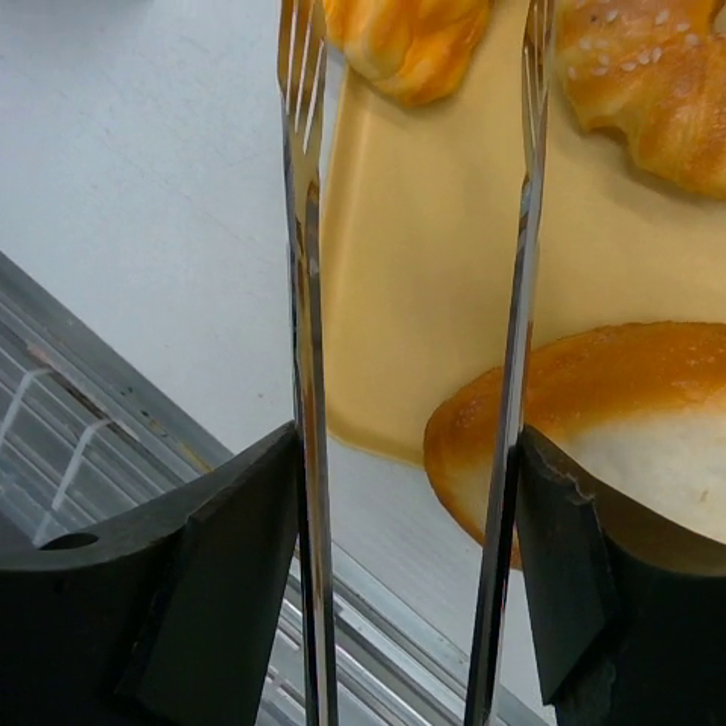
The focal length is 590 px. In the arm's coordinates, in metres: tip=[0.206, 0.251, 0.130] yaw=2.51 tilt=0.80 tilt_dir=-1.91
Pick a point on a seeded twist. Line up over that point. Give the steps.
Seeded twist: pixel (722, 93)
Spot straight below the gripper: (473, 393)
Offset right in the image ~ 0.078 m
Offset up in the image ~ 0.099 m
Image right, in the arm's axes = (cos(yaw), sin(yaw)) = (cos(2.51), sin(2.51)) = (-0.807, 0.590)
Image up, in the arm's axes = (-sin(yaw), cos(yaw)) = (-0.590, -0.807)
Move = offset right * image right + offset up * image up = 0.078 * (-0.807, 0.590) + 0.099 * (-0.590, -0.807) = (-0.121, -0.034) m
Goal = tip + move = (0.206, 0.251) + (-0.121, -0.034) = (0.085, 0.217) m
Length of the move = sqrt((-0.121)**2 + (-0.034)**2) = 0.126 m
Lined up to begin with (within 0.02 m)? 0.126 >= 0.02, so no
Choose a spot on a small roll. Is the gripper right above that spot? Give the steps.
Small roll: pixel (406, 38)
Spot straight below the gripper: (473, 393)
Offset right in the image ~ -0.030 m
Offset up in the image ~ 0.131 m
Image right, in the arm's axes = (cos(yaw), sin(yaw)) = (cos(2.51), sin(2.51)) = (-0.807, 0.590)
Image up, in the arm's axes = (-sin(yaw), cos(yaw)) = (-0.590, -0.807)
Move = offset right * image right + offset up * image up = -0.030 * (-0.807, 0.590) + 0.131 * (-0.590, -0.807) = (-0.053, -0.123) m
Goal = tip + move = (0.206, 0.251) + (-0.053, -0.123) = (0.153, 0.128) m
Length of the move = sqrt((-0.053)**2 + (-0.123)**2) = 0.134 m
Lined up (within 0.02 m)? 0.134 >= 0.02, so no
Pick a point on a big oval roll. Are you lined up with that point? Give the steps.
Big oval roll: pixel (661, 422)
Spot straight below the gripper: (473, 393)
Offset right in the image ~ 0.063 m
Offset up in the image ~ -0.001 m
Image right, in the arm's axes = (cos(yaw), sin(yaw)) = (cos(2.51), sin(2.51)) = (-0.807, 0.590)
Image up, in the arm's axes = (-sin(yaw), cos(yaw)) = (-0.590, -0.807)
Move = offset right * image right + offset up * image up = 0.063 * (-0.807, 0.590) + (-0.001) * (-0.590, -0.807) = (-0.050, 0.038) m
Goal = tip + move = (0.206, 0.251) + (-0.050, 0.038) = (0.156, 0.289) m
Length of the move = sqrt((-0.050)**2 + 0.038**2) = 0.063 m
Lined up (within 0.02 m)? 0.063 >= 0.02, so no
